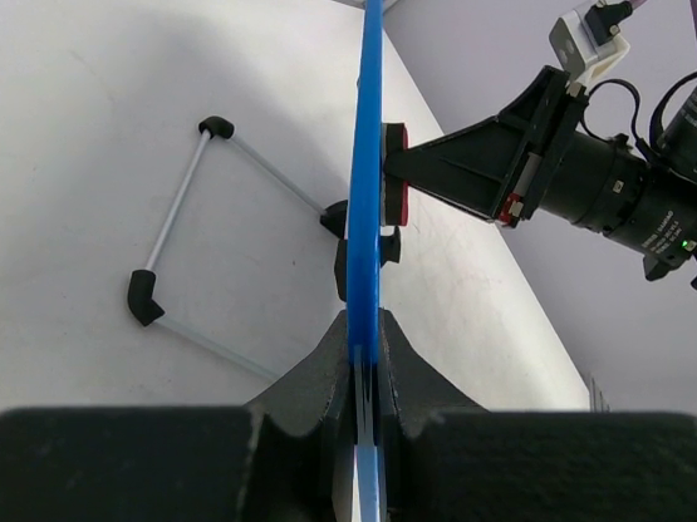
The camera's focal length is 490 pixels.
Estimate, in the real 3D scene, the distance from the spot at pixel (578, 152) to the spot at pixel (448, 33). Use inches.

21.3 in

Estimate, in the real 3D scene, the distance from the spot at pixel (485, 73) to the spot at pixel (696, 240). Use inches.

21.3 in

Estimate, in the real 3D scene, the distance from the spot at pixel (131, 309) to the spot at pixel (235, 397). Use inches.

2.7 in

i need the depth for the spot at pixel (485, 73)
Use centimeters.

76.0 cm

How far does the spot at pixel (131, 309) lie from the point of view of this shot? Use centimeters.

22.8 cm

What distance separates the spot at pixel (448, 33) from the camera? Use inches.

30.0 in

